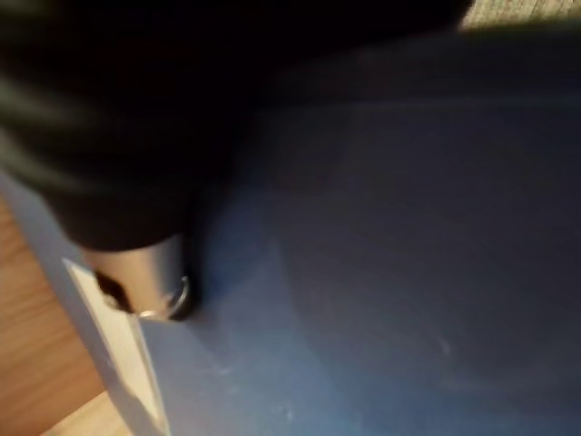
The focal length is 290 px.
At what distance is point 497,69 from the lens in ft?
0.17

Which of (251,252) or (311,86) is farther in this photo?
(251,252)

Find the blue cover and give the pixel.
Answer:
[408, 236]

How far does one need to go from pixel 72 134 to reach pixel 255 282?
0.07 meters

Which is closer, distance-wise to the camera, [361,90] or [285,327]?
[361,90]

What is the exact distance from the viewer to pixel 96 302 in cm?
16.4

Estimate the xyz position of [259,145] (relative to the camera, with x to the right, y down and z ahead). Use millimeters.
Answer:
(-5, -24, 79)

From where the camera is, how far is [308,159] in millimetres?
74

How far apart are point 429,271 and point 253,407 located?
10.1 cm

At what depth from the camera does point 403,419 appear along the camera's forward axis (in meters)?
0.09

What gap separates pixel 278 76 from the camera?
0.07 metres

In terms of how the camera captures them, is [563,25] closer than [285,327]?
Yes

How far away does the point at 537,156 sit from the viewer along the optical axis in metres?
0.05

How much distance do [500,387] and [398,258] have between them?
3.9 cm

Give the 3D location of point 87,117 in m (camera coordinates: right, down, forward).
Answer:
(-0.038, -0.023, 0.059)

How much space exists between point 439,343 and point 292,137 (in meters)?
0.07

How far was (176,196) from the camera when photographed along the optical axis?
8.2 cm

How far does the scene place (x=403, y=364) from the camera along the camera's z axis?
0.269 ft
